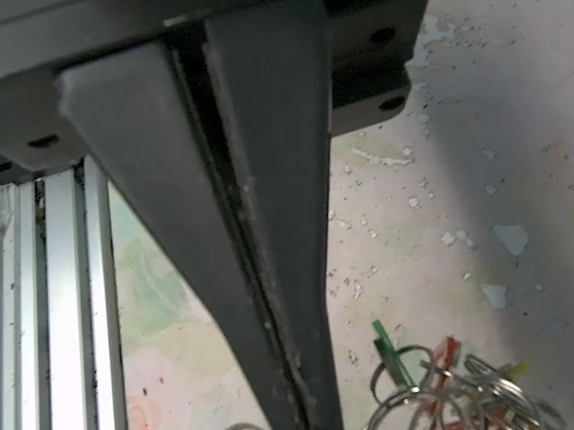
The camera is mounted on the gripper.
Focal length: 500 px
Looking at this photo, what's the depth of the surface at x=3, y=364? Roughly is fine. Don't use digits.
thirty-three centimetres
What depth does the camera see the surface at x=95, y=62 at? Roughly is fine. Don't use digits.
eight centimetres
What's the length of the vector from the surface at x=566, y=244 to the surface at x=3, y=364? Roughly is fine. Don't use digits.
thirty-five centimetres
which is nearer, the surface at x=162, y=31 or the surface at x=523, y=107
the surface at x=162, y=31
